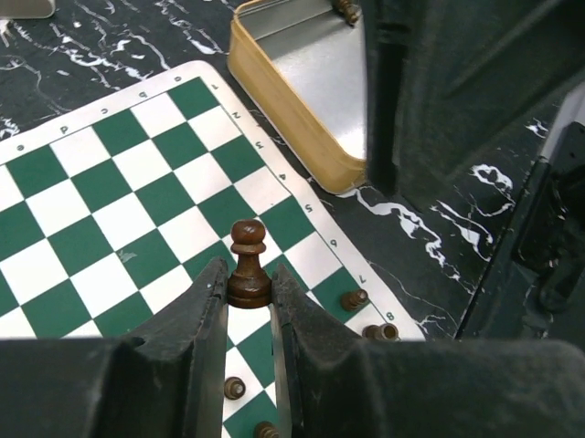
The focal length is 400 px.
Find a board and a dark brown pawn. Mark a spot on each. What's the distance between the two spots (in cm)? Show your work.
Board: at (48, 237), depth: about 29.7 cm
Dark brown pawn: at (248, 282), depth: about 12.3 cm
Gap in the image plane: about 15.4 cm
Depth gap = 29.7 - 12.3 = 17.4 cm
Distance = sqrt(gap in the image plane^2 + depth gap^2) = sqrt(15.4^2 + 17.4^2) = 23.2 cm
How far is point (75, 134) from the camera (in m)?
0.332
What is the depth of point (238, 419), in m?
0.274
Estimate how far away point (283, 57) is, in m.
0.397
